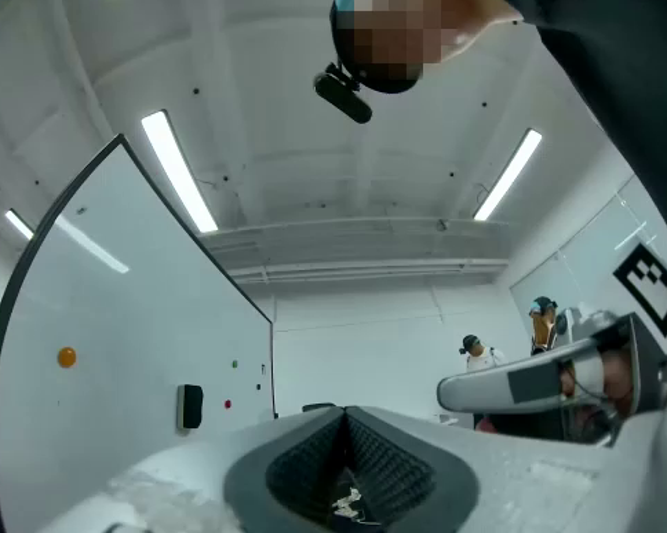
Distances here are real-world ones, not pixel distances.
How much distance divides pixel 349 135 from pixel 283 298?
7.610ft

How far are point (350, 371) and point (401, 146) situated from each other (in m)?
2.88

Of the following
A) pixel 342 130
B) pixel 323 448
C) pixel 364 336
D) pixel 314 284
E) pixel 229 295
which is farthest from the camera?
pixel 314 284

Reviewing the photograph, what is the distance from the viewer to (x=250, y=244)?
3.13 m

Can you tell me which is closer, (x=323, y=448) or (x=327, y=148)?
(x=323, y=448)

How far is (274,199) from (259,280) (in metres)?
1.18

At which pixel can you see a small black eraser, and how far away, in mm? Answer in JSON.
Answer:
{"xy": [190, 406], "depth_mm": 408}

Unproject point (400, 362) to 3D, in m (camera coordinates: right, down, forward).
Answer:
(0.869, 1.229, 2.407)

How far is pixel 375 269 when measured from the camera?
113.64 inches

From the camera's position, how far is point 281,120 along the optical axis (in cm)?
209.3

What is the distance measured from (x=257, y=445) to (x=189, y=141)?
3.01 meters

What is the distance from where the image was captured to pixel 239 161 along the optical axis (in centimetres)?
238.4

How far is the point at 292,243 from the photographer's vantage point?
10.500 feet

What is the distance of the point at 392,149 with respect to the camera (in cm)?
243.5

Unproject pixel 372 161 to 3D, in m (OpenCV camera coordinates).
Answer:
(0.497, -1.361, 2.567)

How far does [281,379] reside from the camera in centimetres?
227.1

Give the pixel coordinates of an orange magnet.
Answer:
(66, 356)

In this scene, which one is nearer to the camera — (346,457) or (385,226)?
(346,457)

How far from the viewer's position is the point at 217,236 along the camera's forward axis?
292.9cm
